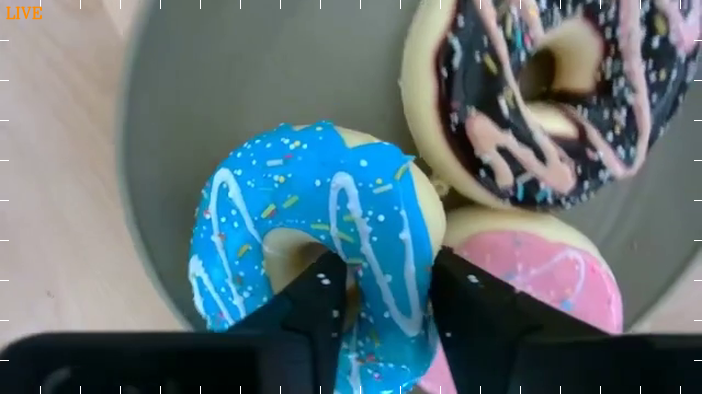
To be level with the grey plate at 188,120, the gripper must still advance 3 centimeters.
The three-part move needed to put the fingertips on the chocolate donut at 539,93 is 5 centimeters right, 5 centimeters up and 3 centimeters forward.
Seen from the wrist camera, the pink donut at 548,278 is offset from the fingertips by 5 centimeters right.
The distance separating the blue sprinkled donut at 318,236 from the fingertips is 3 centimeters.
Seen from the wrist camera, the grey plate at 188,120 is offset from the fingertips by 7 centimeters left.
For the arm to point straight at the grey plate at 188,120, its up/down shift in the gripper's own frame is 4 centimeters up.
